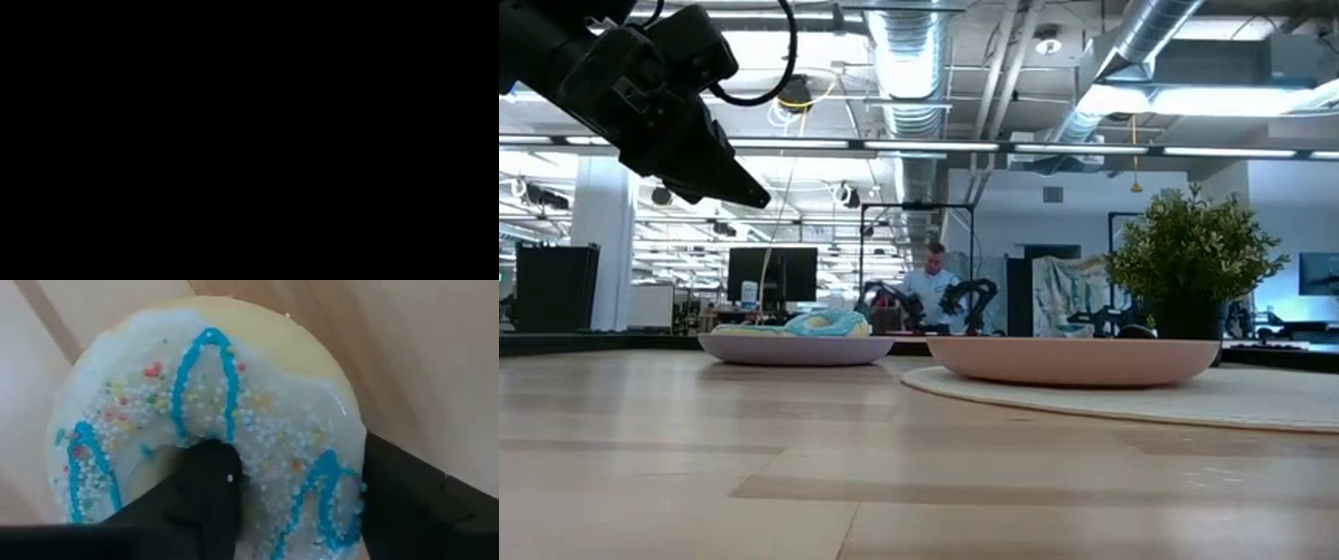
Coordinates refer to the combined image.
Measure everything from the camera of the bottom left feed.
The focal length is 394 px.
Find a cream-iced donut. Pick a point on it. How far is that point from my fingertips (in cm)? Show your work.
Where the fingertips would meet: at (290, 442), depth: about 10.9 cm
Cream-iced donut: at (213, 413), depth: about 8.0 cm
Forward = object depth - fingertip depth = 8.0 - 10.9 = -2.9 cm
Right of the fingertips: about -1.9 cm
Down from the fingertips: about -1.1 cm
Total distance = sqrt(forward^2 + right^2 + down^2) = sqrt((-2.9)^2 + (-1.9)^2 + (-1.1)^2) = 3.6 cm
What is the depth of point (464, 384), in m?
0.102
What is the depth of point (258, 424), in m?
0.080
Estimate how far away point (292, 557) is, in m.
0.085
